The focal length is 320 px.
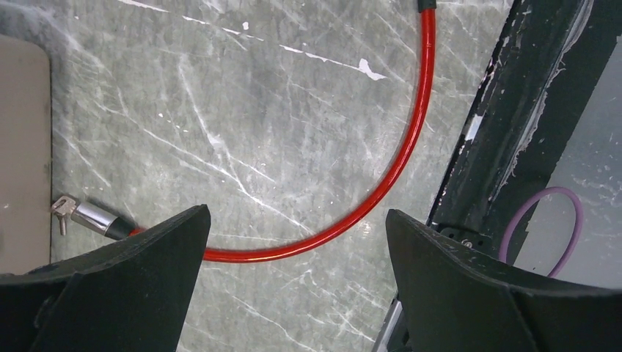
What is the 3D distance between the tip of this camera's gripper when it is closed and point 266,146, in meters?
0.211

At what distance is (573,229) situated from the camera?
0.393 meters

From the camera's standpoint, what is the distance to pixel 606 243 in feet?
1.319

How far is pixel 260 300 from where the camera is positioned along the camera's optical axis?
40.5 centimetres

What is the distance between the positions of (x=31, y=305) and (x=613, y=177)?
0.524 m

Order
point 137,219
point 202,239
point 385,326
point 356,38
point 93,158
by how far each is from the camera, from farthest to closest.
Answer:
point 385,326 → point 137,219 → point 93,158 → point 356,38 → point 202,239

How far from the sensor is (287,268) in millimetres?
394

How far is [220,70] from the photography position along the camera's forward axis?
32.5 cm

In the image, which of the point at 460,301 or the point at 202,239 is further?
the point at 202,239

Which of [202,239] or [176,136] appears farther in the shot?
[176,136]

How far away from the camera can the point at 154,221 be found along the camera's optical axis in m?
0.368

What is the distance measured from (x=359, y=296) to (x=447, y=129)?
0.234 metres

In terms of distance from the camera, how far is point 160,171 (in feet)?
1.153

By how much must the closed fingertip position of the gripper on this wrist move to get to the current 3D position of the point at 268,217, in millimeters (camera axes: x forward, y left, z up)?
(224, 43, -29)

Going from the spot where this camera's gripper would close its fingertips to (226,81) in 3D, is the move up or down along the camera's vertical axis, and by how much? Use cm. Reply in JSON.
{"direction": "up", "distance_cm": 11.8}

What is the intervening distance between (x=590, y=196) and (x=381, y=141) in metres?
0.272

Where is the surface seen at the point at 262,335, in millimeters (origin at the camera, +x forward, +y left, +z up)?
(420, 64, -210)

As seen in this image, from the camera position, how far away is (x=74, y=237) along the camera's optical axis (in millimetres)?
369

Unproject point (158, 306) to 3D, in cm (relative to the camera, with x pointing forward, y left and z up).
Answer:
(10.0, 4.9, -4.1)

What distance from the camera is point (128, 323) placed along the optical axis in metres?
0.084

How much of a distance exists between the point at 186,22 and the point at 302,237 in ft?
0.863

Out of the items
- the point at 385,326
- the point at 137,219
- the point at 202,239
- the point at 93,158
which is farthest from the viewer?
the point at 385,326

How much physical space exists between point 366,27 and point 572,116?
10.00 inches

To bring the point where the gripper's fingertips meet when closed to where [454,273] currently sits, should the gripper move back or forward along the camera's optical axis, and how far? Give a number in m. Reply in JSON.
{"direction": "back", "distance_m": 0.068}

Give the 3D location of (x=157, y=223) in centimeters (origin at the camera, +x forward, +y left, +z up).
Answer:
(36.9, 17.9, -5.3)

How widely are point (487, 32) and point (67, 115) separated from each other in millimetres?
448

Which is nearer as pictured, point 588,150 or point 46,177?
point 46,177
